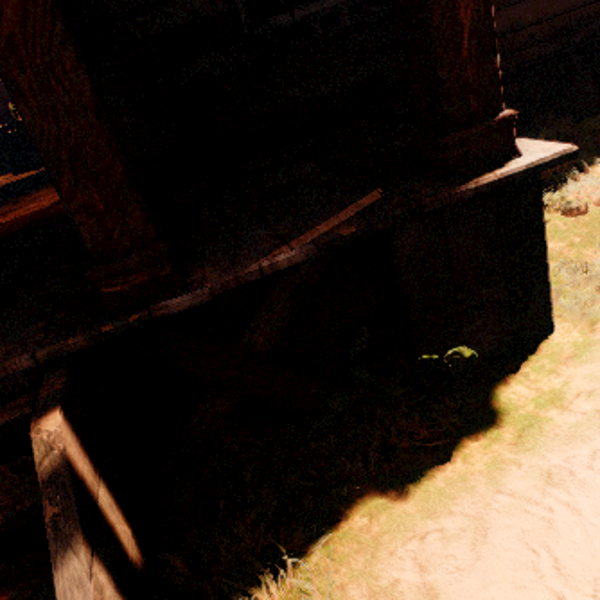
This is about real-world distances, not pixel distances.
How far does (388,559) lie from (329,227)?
4.64 ft

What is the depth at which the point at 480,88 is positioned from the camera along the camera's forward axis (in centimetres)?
265

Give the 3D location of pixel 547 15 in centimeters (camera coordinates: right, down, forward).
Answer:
(221, -252, 554)

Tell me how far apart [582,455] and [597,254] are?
5.35 ft

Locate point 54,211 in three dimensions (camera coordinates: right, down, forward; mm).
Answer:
(-2493, -867, 5872)

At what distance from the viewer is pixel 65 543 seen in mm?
1652

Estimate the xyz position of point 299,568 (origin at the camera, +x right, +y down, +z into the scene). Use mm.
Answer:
(-6, 1053, 2140)

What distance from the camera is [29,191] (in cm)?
812

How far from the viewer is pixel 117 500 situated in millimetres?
2151

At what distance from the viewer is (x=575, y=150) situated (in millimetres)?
2670

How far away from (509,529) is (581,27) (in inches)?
203

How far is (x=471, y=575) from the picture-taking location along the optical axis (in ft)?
6.38

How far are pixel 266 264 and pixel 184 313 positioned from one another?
1.78 ft

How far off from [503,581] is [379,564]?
440mm

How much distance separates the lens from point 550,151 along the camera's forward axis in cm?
270

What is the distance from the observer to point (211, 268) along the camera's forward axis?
259 centimetres

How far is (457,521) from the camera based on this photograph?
217cm

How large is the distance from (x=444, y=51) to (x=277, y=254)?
3.60 ft
